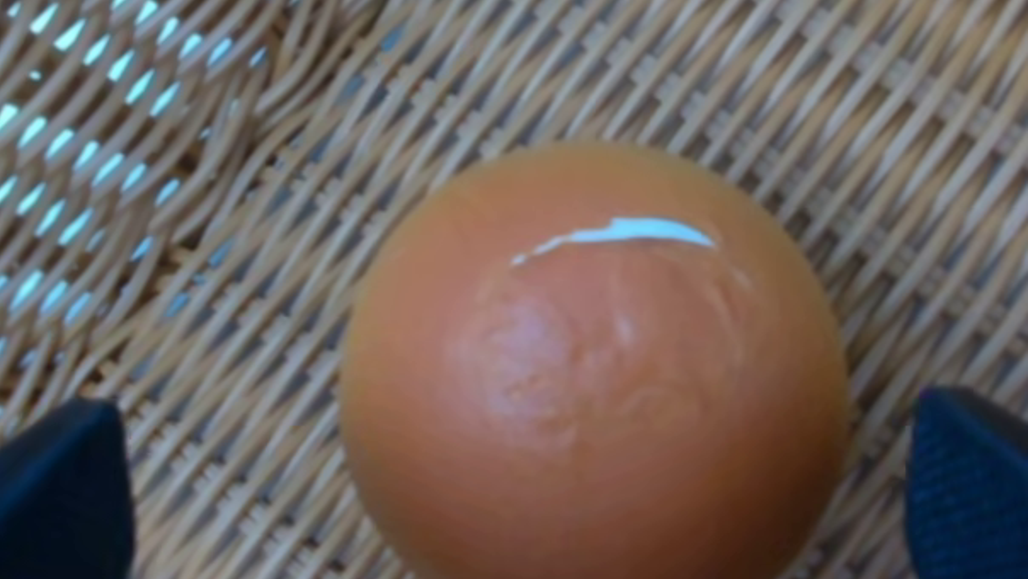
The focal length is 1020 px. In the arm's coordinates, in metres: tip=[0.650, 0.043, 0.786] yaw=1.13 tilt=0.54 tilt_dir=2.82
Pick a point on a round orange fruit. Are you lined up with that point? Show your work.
Round orange fruit: pixel (594, 368)
Spot straight below the gripper: (521, 450)
Offset right in the image ≈ 0.009 m
Offset up in the image ≈ 0.010 m
Image right, in the arm's axes = (cos(yaw), sin(yaw)) = (cos(1.13), sin(1.13)) = (0.427, 0.904)
Image up, in the arm's axes = (-sin(yaw), cos(yaw)) = (-0.904, 0.427)
Move = offset right × image right + offset up × image up = 0.009 × (0.427, 0.904) + 0.010 × (-0.904, 0.427) = (-0.005, 0.012) m
Goal = tip + move = (0.650, 0.043) + (-0.005, 0.012) = (0.645, 0.055) m
Length of the move = √((-0.005)² + 0.012²) = 0.013 m
Lined up (within 0.02 m)? 0.013 < 0.02, so yes
